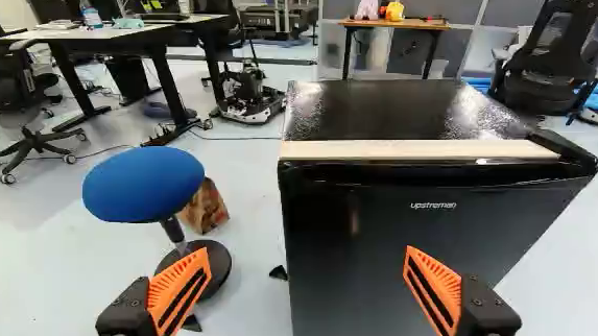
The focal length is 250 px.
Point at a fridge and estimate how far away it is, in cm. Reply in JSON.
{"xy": [378, 264], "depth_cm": 48.1}
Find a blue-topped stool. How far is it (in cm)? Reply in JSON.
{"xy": [143, 185], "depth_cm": 64.3}
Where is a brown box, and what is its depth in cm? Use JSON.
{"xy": [206, 207], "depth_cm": 120.3}
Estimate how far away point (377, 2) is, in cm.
232.3
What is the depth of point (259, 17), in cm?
442.1
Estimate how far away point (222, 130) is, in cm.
219.3
